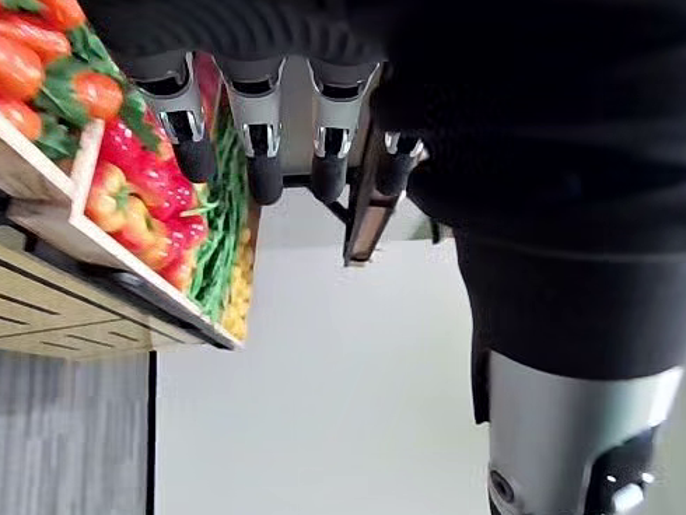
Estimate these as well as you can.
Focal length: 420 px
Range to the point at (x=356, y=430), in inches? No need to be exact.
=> 79in
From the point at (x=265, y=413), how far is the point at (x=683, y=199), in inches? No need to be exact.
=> 85in
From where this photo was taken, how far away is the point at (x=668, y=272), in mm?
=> 68mm
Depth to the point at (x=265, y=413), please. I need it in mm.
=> 2039mm
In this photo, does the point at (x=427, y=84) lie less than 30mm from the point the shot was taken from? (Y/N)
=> N
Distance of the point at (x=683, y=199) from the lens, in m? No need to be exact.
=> 0.06m
